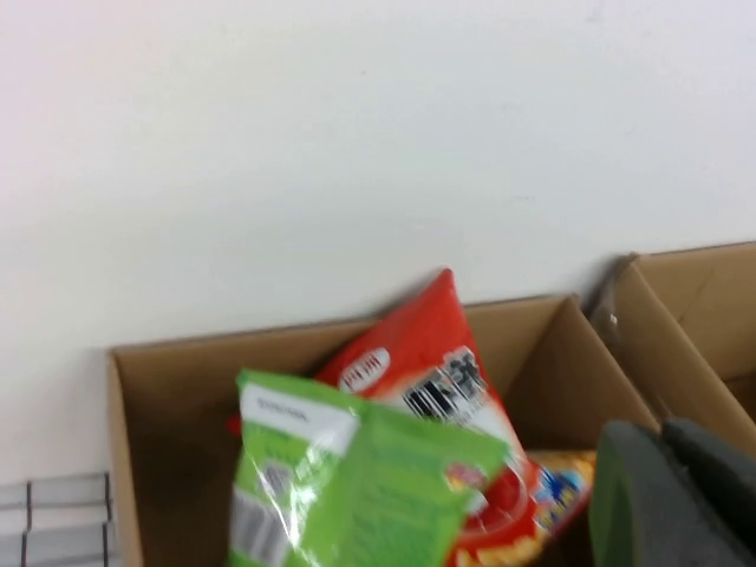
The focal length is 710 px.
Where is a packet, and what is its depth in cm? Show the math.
Pixel: (347, 483)
Edges: (238, 468), (488, 481)
Size in the image = √((488 − 238)² + (481 − 468)²) = 250 px
True size ≈ 12.1 cm
Depth = focal length × true size / size in the image = 710 × 12.1 / 250 = 34.4 cm
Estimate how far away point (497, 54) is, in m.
0.348
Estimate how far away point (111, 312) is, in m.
0.405
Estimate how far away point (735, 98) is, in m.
0.421
